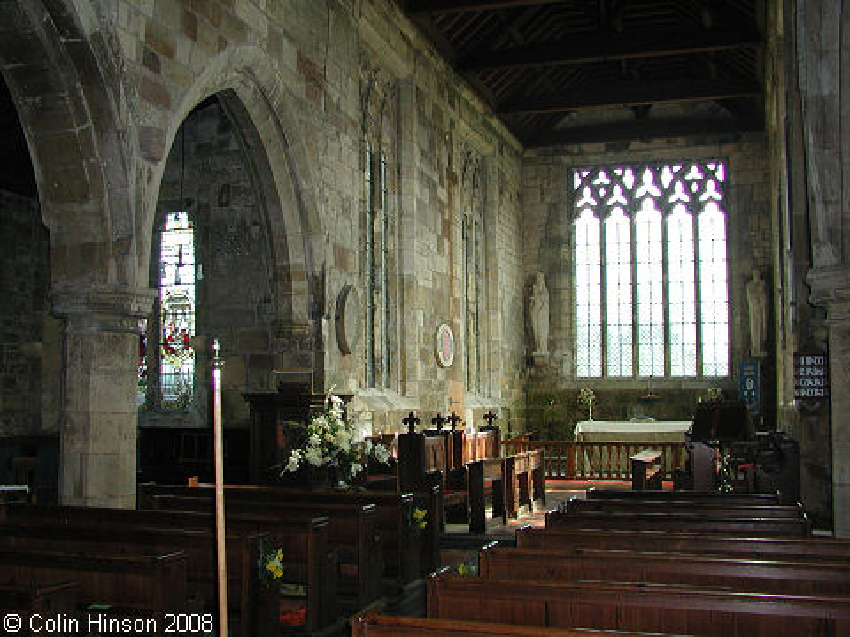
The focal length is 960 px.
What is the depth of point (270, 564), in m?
4.555
